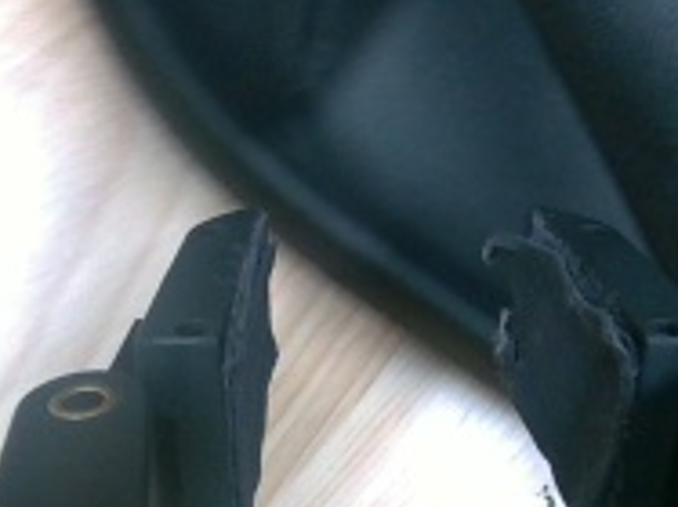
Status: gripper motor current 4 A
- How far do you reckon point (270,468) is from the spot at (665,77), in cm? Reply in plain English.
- Close to 9.7 centimeters.
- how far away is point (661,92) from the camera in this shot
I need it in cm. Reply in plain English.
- Its depth is about 10.2 centimeters.
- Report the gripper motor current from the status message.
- The gripper motor current is 4 A.
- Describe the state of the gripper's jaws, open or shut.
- Open
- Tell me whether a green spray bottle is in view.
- No, there is no green spray bottle in view.
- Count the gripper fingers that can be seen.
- Two fingers
